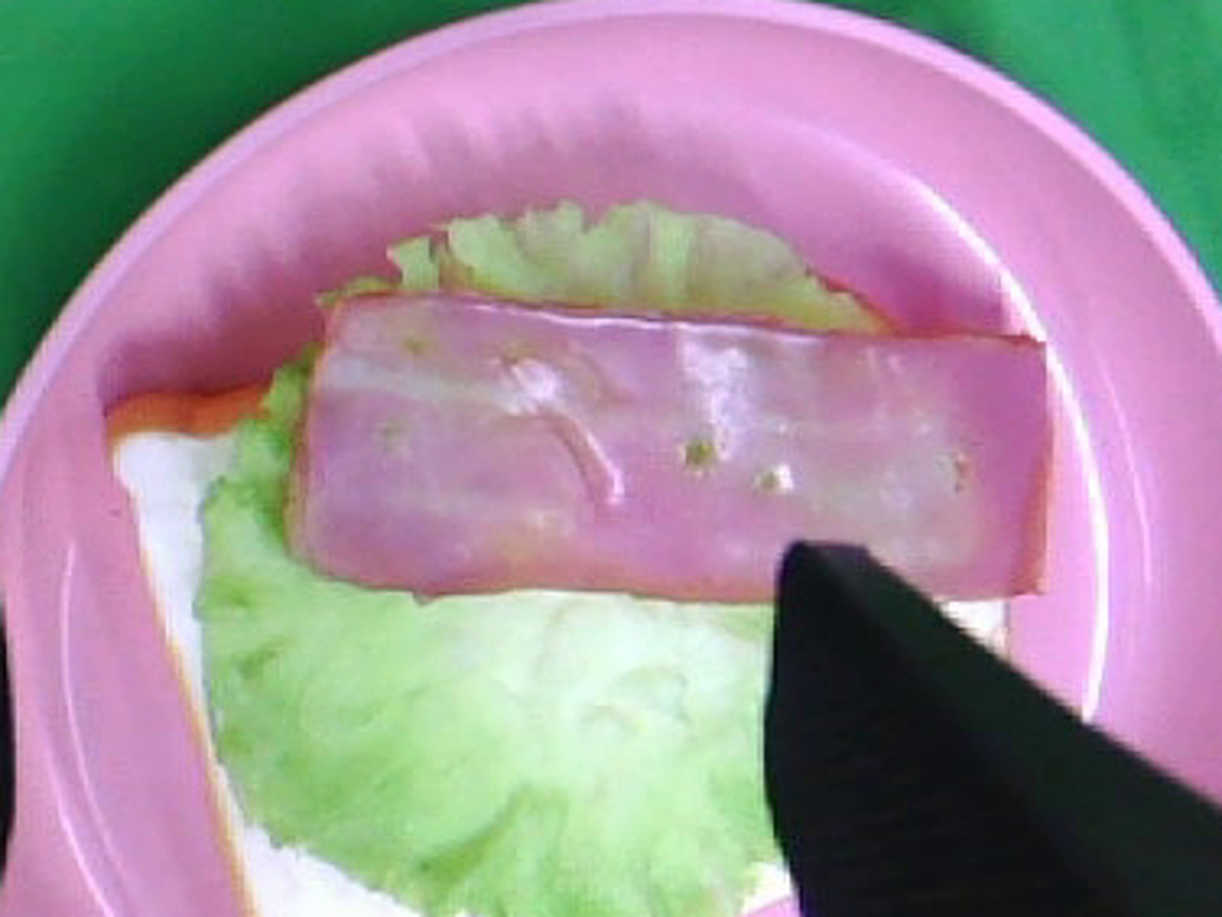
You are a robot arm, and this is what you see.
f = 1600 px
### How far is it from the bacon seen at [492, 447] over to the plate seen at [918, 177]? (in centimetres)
approx. 8.4cm

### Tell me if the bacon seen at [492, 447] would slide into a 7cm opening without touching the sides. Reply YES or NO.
YES

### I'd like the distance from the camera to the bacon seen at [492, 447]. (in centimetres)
approx. 23.3cm

